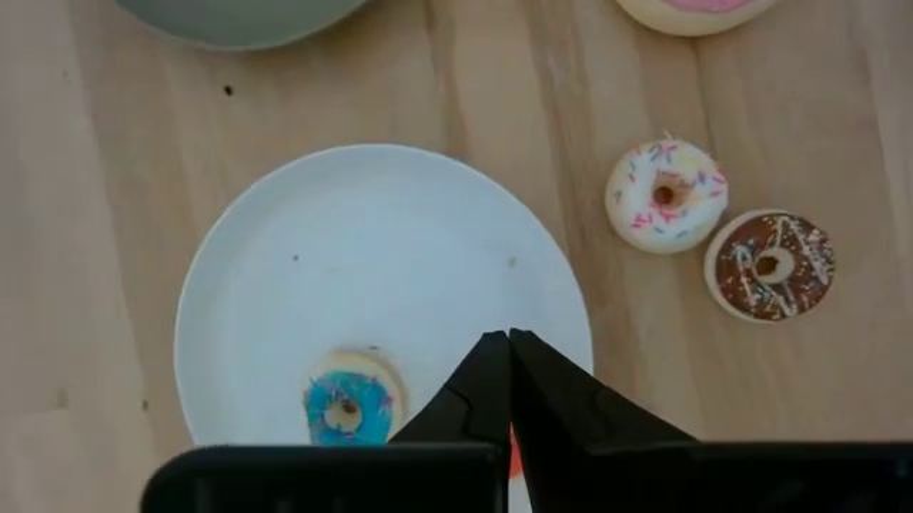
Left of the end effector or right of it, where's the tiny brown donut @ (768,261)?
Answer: right
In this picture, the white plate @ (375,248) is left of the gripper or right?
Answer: left
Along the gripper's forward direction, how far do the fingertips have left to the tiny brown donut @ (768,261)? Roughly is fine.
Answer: 9 cm
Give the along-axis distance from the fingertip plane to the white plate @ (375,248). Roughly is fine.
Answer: 11 cm
